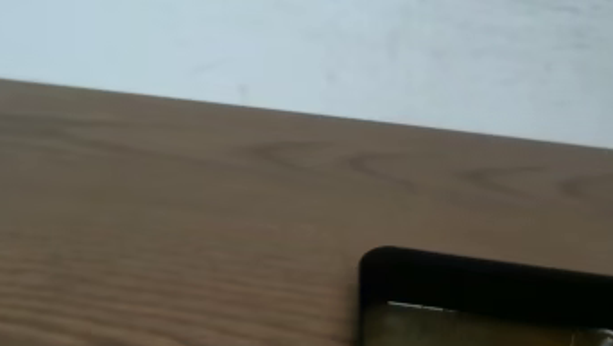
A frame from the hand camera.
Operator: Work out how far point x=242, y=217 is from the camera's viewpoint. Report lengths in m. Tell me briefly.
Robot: It's roughly 0.433m from the lens.
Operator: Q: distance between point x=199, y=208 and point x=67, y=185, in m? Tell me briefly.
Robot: Close to 0.105m.
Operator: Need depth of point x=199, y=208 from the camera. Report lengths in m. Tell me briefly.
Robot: 0.440m or so.
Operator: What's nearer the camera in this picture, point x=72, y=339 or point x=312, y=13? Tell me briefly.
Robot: That would be point x=72, y=339.
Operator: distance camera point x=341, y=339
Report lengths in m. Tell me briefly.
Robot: 0.333m or so.
